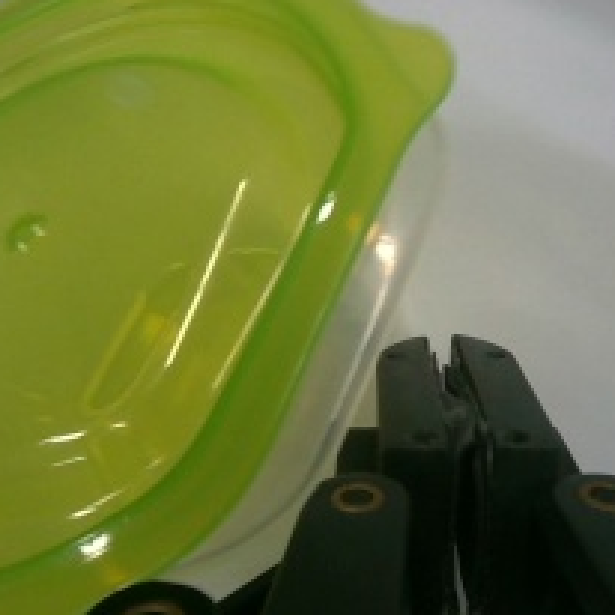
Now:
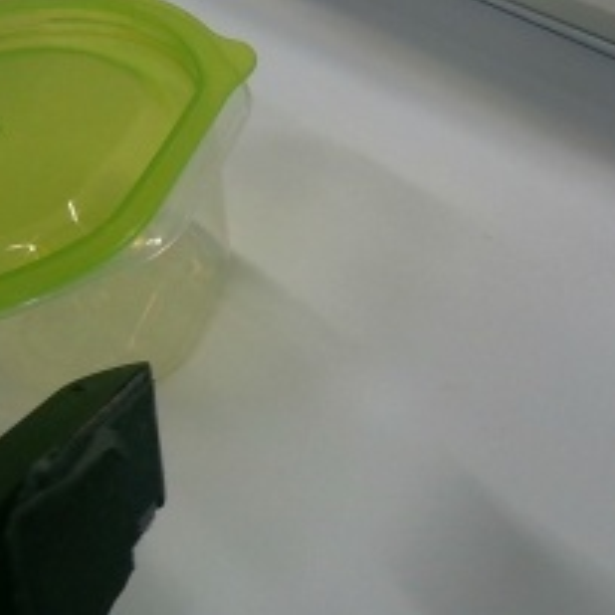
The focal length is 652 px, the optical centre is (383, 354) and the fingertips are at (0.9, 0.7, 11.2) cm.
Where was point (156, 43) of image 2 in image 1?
[273, 28]
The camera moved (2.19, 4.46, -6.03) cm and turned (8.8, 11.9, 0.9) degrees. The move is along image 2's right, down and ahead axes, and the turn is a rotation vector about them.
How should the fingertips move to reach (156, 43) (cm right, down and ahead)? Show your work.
Same point in image 1: (273, 28)
Lens distortion: small
Without the rotation = (273, 28) rotated by (-8.8, -11.9, -0.9) degrees = (134, 133)
Disparity in y = 133 − 43 = 90 px
Pixels from centre = 133 − 354 = -221 px
Depth = (focal length × move down − pixels from centre × move ahead) / disparity = (652 × 4.46 − (-221) × (-6.03)) / 90 = (2907.92 − 1332.63) / 90 = 1575.29 / 90 = 17.5 cm
Right of the camera = (x − centre x) × depth / focal length = (156 − 383) × 17.5 / 652 = -6.1 cm
Down from the camera = (y − centre y) × depth / focal length = (43 − 354) × 17.5 / 652 = -8.3 cm
Offset = (right, down, depth) − fingertips = (-6.1, -8.3, 17.5) − (0.9, 0.7, 11.2) = (-7.0, -9.0, 6.3) cm
Between the fingers? no
